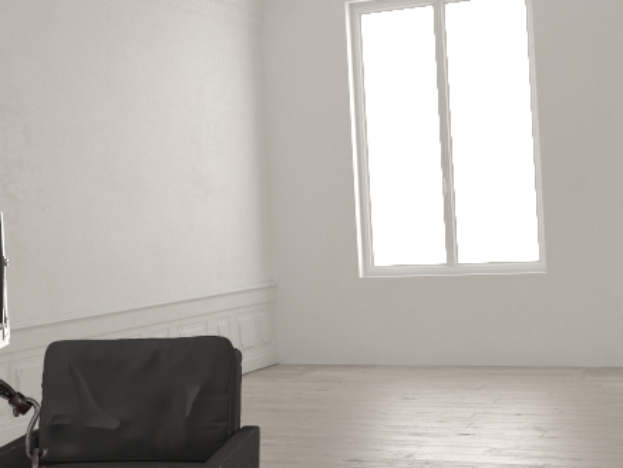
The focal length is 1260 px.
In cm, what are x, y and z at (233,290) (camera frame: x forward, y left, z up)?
(1146, 71, -52)

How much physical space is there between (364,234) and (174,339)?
713 centimetres

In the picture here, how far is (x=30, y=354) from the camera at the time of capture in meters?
8.49

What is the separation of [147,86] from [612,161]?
4.08m

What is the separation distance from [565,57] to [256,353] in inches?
153

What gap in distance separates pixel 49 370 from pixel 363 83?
24.4ft

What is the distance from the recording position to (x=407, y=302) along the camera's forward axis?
11896 mm

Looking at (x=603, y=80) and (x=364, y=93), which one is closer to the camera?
(x=603, y=80)

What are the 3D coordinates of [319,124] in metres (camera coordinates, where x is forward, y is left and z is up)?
(12.17, -0.07, 1.06)

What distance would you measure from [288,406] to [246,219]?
274 cm

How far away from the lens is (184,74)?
10.8m

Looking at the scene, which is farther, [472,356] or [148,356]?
[472,356]

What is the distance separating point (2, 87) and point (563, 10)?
5.30m

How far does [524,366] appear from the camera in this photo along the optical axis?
37.7 feet

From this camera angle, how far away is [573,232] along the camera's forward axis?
37.1 ft

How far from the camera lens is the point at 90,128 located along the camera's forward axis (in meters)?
9.34

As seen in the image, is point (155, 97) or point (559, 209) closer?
point (155, 97)

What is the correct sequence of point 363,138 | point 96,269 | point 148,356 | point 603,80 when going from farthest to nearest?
1. point 363,138
2. point 603,80
3. point 96,269
4. point 148,356

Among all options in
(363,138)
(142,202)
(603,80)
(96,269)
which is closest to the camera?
(96,269)

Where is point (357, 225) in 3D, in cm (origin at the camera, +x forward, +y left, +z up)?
(1209, -43, 8)

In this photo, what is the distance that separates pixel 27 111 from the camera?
858cm

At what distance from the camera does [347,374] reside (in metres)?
11.3

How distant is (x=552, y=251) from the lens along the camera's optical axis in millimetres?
11392
